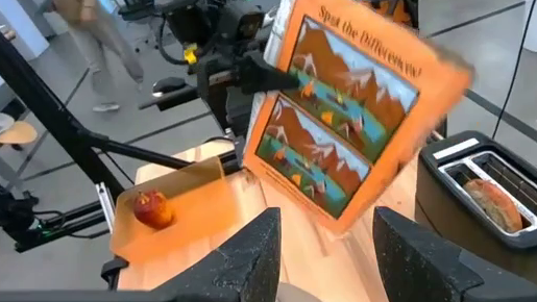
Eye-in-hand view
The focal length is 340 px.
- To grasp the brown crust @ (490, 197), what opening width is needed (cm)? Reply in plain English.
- The brown crust @ (490, 197) measures 3.1 centimeters across.
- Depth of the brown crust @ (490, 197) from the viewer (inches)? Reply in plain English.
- The distance between the lens and the brown crust @ (490, 197) is 16.5 inches.
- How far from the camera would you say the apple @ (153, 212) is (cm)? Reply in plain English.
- The range from the camera to the apple @ (153, 212) is 72.4 centimeters.
